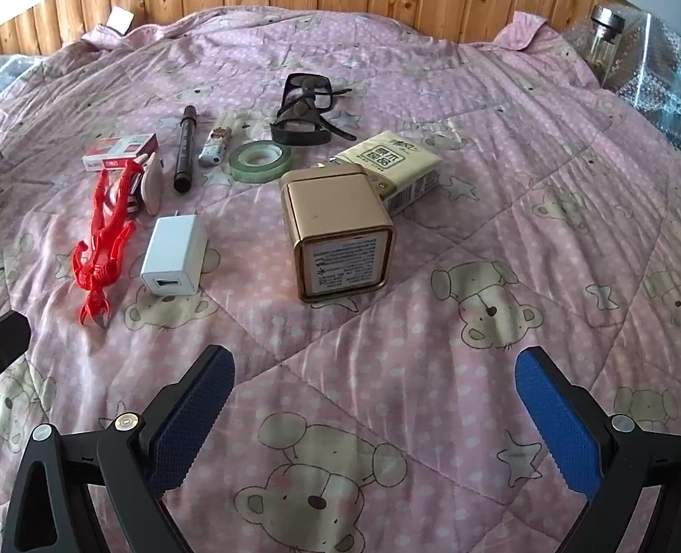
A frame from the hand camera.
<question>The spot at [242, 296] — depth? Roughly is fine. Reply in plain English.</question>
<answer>18 cm from the camera.</answer>
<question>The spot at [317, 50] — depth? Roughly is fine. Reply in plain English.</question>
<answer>44 cm from the camera.</answer>
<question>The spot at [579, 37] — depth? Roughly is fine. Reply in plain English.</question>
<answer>43 cm from the camera.</answer>
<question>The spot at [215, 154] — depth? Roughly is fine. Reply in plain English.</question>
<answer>25 cm from the camera.</answer>
